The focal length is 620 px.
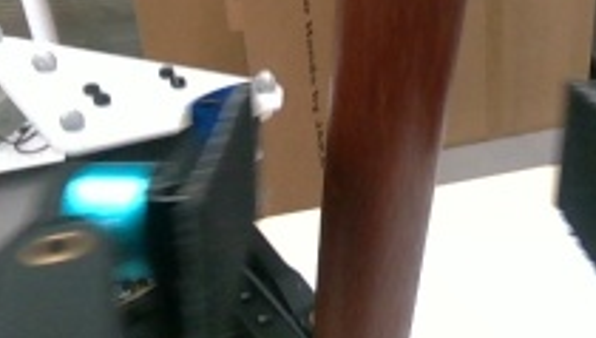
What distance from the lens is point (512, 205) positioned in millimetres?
575

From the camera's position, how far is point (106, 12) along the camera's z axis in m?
2.395

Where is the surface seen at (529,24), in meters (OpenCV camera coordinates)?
(0.724, -0.451, 1.843)

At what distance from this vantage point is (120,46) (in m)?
2.464

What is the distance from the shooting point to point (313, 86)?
5.362 feet

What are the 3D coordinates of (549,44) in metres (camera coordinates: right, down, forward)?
(0.806, -0.399, 1.890)

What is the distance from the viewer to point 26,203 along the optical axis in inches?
79.46

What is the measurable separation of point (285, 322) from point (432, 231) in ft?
1.268

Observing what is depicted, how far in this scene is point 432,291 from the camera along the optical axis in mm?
491

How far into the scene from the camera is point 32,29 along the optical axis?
217.3 cm

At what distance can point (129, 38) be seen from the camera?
2.452m

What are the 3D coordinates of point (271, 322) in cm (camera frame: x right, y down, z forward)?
(-0.8, 4.6, 19.4)

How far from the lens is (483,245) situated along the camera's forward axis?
53.1 cm

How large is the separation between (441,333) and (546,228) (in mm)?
161
